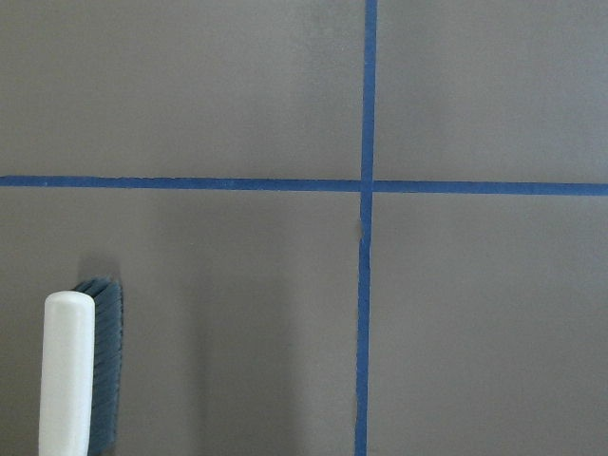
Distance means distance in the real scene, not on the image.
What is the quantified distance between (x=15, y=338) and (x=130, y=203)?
0.16m

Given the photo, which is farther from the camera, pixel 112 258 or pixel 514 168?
pixel 112 258

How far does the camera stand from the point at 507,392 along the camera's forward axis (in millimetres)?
365

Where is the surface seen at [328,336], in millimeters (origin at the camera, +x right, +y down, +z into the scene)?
(20, 95, 377)

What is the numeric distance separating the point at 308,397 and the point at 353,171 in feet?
0.65

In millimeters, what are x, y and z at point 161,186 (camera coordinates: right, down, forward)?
(-127, -35, 389)

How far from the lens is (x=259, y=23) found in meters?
0.38

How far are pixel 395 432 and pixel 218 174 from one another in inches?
10.57

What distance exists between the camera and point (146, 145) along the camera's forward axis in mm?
391

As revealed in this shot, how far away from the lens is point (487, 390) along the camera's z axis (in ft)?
1.20

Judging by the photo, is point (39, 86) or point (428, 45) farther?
point (39, 86)

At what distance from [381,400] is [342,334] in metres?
0.06

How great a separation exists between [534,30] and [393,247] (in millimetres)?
216

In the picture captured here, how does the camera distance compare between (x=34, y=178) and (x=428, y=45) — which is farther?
(x=34, y=178)

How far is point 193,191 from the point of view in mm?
387

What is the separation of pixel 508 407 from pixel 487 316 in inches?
3.02

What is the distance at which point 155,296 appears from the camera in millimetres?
389

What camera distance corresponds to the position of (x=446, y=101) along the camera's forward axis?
37.1 cm

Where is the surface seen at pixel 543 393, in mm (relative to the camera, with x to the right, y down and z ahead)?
(198, 139, 363)

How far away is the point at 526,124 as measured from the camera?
0.37m

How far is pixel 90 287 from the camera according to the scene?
0.39 metres
